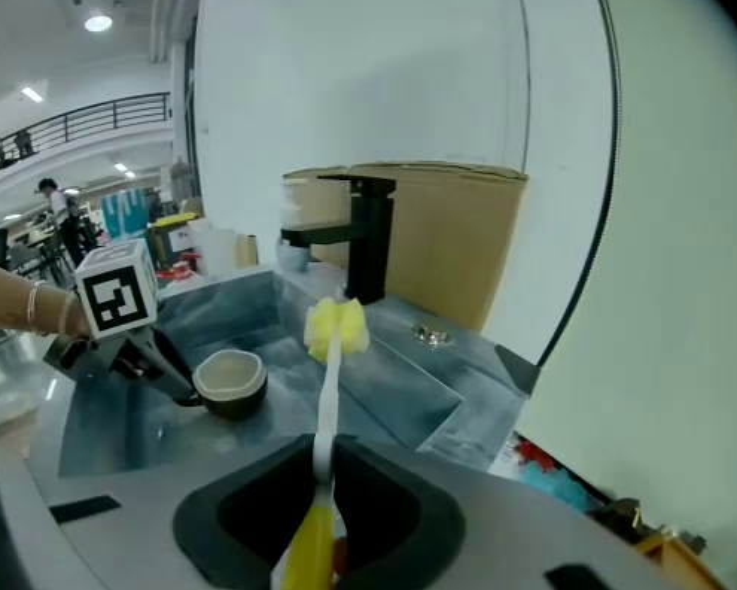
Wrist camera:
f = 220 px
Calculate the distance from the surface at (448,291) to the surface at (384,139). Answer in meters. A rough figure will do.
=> 0.29 meters
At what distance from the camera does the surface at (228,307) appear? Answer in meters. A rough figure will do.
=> 0.39 meters
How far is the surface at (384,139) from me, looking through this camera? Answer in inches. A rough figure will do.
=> 15 inches
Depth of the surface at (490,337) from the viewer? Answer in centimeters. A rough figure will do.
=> 30 centimeters
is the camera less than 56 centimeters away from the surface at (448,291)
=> yes
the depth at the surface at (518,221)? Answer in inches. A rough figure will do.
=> 10 inches
